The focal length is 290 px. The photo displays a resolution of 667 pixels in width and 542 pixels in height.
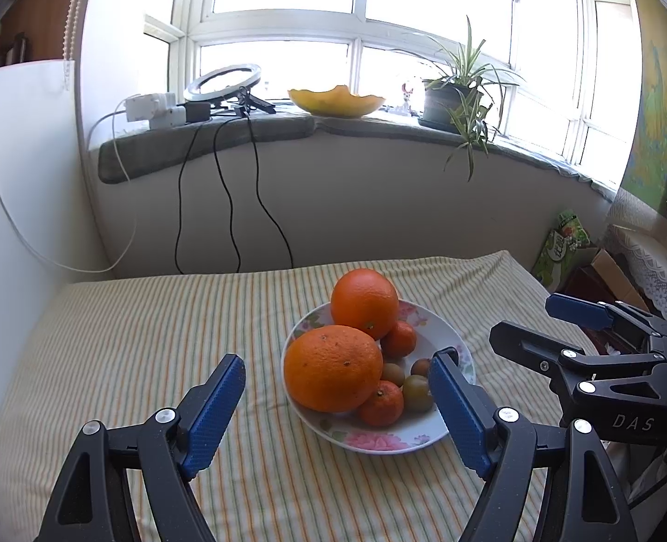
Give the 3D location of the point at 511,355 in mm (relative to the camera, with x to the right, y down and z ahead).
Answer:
(89, 41, 117)

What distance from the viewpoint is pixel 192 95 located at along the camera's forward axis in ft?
2.08

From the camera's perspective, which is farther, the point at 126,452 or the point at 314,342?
the point at 314,342

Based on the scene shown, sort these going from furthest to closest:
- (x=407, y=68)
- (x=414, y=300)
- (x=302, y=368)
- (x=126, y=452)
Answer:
1. (x=407, y=68)
2. (x=414, y=300)
3. (x=302, y=368)
4. (x=126, y=452)

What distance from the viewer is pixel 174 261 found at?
0.49 metres

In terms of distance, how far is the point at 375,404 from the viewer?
198 mm

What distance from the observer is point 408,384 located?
217mm

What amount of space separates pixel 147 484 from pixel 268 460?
0.559ft

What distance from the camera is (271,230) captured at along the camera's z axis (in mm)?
522

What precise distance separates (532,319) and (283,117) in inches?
19.77

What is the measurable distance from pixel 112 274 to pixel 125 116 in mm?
336

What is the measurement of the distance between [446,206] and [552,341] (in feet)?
1.71

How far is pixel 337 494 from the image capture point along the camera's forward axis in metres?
0.16

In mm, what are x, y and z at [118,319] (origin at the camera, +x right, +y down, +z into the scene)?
(-273, 59, 280)

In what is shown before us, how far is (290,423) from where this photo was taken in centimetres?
21.3

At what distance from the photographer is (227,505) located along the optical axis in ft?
0.47

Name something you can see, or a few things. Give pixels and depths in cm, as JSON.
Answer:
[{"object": "striped cloth", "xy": [157, 334], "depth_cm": 27.2}]

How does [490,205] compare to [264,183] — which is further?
[490,205]
